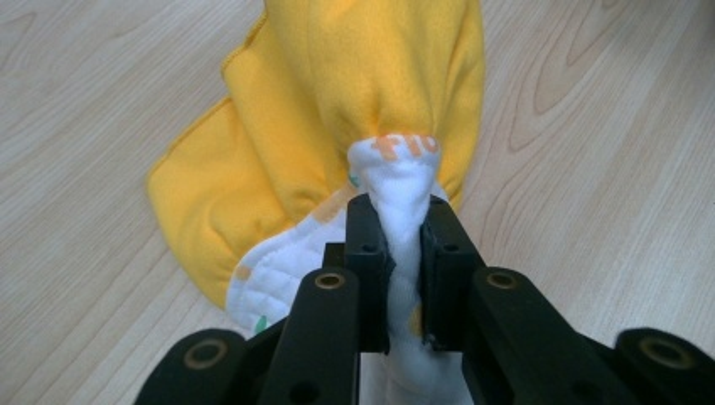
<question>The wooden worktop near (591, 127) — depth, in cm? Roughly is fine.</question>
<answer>20cm.</answer>
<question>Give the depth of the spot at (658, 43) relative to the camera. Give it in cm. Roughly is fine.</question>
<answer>21cm.</answer>
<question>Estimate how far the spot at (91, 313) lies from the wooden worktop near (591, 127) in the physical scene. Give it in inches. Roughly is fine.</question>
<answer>11in.</answer>
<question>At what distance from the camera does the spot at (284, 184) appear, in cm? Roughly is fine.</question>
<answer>13cm.</answer>
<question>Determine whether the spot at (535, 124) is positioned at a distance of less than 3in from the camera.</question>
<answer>No.</answer>
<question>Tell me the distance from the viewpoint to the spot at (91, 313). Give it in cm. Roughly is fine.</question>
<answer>17cm.</answer>
